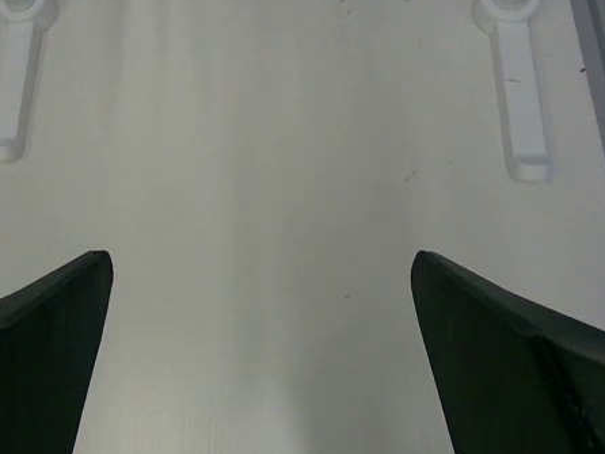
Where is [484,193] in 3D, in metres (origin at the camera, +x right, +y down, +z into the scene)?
(0.165, -0.031, 0.493)

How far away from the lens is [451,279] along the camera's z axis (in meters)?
0.124

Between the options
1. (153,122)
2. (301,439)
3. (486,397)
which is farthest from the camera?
(153,122)

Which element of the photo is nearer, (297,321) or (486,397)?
(486,397)

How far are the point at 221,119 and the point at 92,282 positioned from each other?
1.349 ft

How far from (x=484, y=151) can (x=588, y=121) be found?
3.92 inches

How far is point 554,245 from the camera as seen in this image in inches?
18.84

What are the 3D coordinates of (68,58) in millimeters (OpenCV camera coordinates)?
(-255, -183, 551)

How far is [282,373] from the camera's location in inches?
18.20

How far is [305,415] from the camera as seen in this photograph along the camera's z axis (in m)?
0.453

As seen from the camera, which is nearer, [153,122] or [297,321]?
[297,321]

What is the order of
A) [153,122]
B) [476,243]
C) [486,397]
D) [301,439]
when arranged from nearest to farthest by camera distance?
[486,397] < [301,439] < [476,243] < [153,122]

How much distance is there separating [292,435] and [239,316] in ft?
0.354

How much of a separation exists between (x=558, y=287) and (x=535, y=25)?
0.259 metres

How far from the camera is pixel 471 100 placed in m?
0.515

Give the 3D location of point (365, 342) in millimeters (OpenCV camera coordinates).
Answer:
(53, 98, 466)

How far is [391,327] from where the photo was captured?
0.468 m

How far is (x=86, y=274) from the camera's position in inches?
5.01

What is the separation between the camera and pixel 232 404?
45.8 centimetres

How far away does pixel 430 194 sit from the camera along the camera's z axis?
1.623 feet

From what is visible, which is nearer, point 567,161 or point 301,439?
point 301,439

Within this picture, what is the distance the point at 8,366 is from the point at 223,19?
527 millimetres

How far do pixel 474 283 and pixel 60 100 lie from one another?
0.533m
